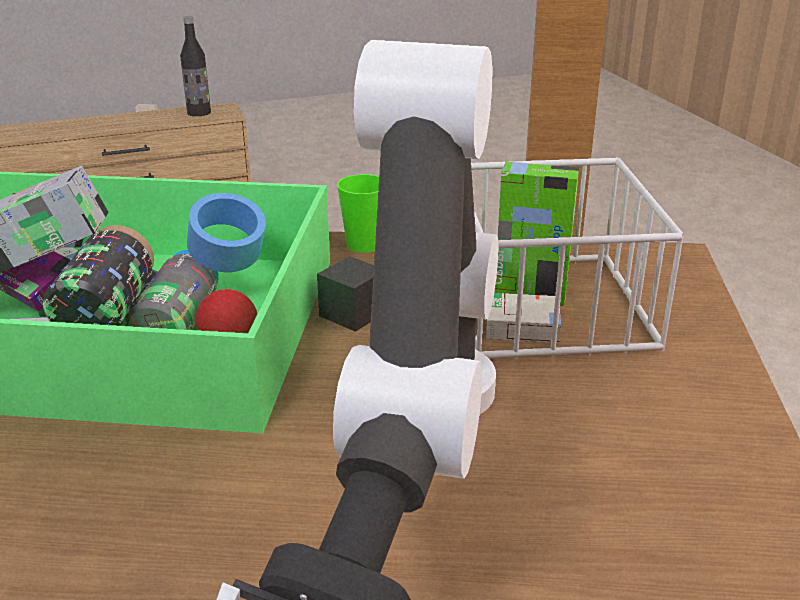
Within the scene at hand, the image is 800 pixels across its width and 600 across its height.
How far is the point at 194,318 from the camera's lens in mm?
1097

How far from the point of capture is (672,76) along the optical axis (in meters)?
4.478

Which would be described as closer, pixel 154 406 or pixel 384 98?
pixel 384 98

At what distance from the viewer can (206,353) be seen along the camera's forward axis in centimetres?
92.2

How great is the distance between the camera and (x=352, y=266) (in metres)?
1.164

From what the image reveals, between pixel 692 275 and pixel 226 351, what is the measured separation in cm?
69.3

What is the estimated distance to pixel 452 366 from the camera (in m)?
0.675

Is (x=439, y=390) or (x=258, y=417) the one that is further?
(x=258, y=417)

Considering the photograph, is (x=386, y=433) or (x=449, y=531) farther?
(x=449, y=531)

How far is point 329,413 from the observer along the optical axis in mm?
996

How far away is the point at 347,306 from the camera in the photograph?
113.5cm

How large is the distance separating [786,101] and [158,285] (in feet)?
11.092

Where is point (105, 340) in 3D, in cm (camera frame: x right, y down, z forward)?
(-30.3, 4.2, 92.9)

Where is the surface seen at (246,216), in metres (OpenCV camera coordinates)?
(-0.202, -0.110, 1.187)

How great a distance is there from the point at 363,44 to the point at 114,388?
3.889m

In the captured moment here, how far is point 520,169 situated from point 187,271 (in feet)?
1.431

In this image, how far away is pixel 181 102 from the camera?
14.521ft
